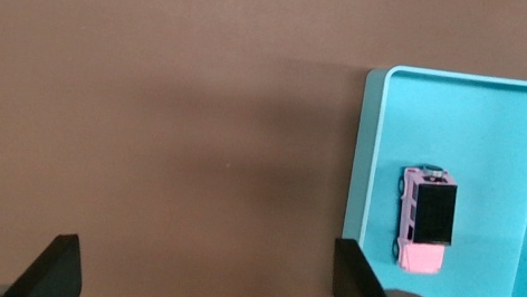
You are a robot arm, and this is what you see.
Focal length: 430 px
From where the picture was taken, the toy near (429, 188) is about 47.0 centimetres away.
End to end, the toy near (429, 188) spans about 13.0 centimetres.
